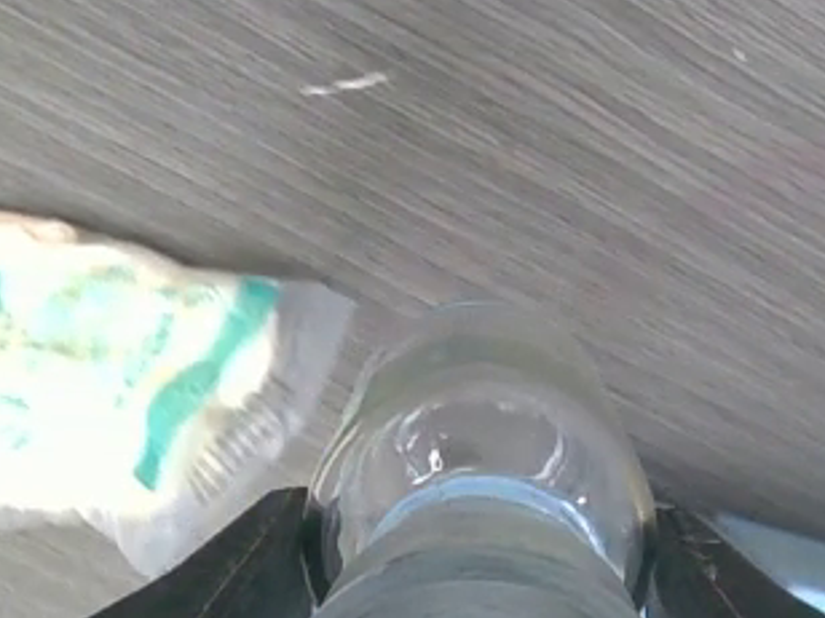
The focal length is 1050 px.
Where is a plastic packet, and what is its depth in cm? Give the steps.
Location: (127, 389)
Opposite edges: (82, 517), (131, 246)
Apparent size = √((131 − 82)² + (517 − 246)²) = 275 px
Physical size ≈ 7.4 cm
Distance = focal length × physical size ÷ apparent size = 1050 × 7.4 ÷ 275 = 28.3 cm
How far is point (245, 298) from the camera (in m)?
0.278
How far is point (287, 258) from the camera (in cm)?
30.0
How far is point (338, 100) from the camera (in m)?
0.294
